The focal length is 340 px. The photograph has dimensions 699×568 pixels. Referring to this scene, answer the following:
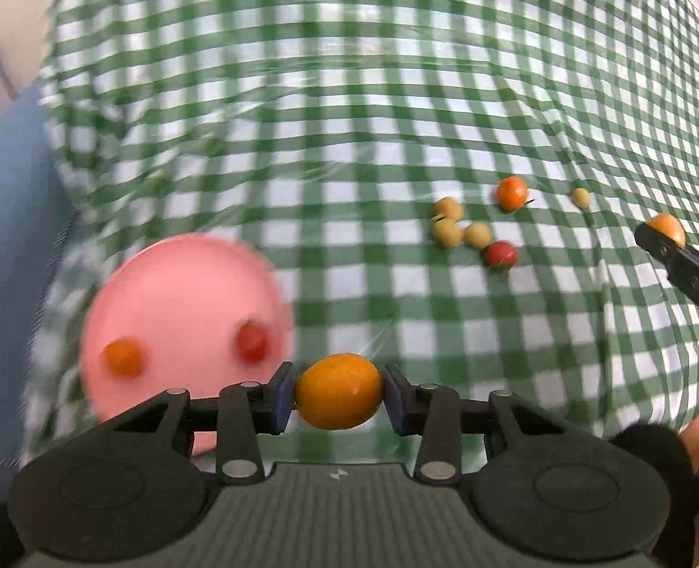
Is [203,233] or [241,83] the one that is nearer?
[203,233]

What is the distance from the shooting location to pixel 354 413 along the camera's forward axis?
0.389 feet

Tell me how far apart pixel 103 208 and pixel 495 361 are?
0.448 metres

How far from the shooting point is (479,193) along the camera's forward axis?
0.367 metres

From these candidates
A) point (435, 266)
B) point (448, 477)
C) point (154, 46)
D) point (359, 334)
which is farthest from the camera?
point (154, 46)

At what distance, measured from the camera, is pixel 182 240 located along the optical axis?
0.294 meters

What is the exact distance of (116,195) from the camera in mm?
338

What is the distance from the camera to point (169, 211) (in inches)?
13.14

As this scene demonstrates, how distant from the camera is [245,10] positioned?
0.361m

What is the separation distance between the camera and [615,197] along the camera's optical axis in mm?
379

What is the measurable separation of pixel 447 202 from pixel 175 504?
0.339 metres

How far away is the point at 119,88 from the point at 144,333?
0.367 metres

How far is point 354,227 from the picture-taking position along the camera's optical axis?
1.105ft

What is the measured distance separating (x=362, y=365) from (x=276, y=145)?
34.3cm

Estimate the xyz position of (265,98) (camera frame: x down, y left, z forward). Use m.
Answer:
(-0.264, 0.118, 0.418)

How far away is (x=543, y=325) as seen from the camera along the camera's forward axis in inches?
11.32

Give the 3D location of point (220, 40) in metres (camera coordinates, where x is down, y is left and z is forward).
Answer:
(-0.367, 0.190, 0.382)

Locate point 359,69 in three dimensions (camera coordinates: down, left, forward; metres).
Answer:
(-0.331, -0.017, 0.446)

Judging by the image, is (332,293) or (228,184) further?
(228,184)

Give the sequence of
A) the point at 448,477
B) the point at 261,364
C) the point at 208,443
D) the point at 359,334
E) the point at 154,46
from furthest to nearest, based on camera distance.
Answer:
1. the point at 154,46
2. the point at 359,334
3. the point at 261,364
4. the point at 208,443
5. the point at 448,477

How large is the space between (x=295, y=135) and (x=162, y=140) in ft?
0.621

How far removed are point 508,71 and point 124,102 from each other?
0.614 metres

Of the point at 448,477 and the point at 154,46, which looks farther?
the point at 154,46
